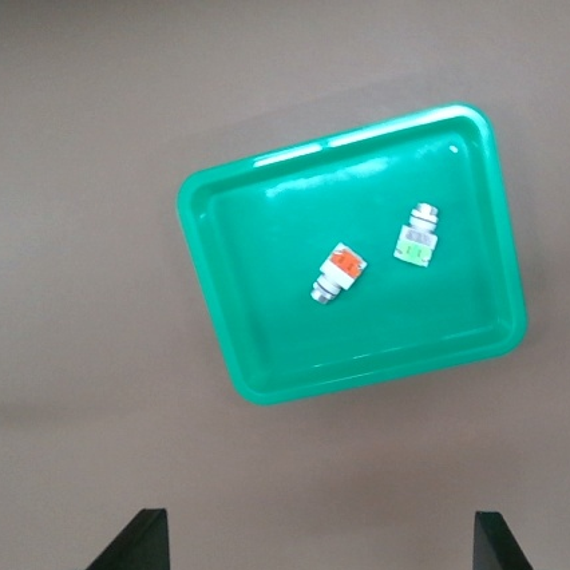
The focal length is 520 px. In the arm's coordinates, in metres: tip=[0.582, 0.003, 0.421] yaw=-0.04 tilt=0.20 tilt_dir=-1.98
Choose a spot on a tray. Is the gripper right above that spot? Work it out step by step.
Tray: pixel (270, 241)
Where the gripper would land: (374, 279)
Gap right in the picture ~ -0.114 m
Gap up in the picture ~ 0.042 m
Picture right, in the arm's axes = (cos(yaw), sin(yaw)) = (cos(-0.04), sin(-0.04)) = (0.999, -0.040)
Picture up, in the arm's axes = (-sin(yaw), cos(yaw)) = (0.040, 0.999)
Move = gap right * picture right + gap up * picture up = -0.114 * (0.999, -0.040) + 0.042 * (0.040, 0.999) = (-0.112, 0.047) m
New position = tip + move = (0.582, 0.003) + (-0.112, 0.047) = (0.470, 0.050) m
Distance to move = sqrt((-0.112)**2 + 0.047**2) = 0.121 m
Lined up (within 0.02 m)? 0.121 >= 0.02, so no
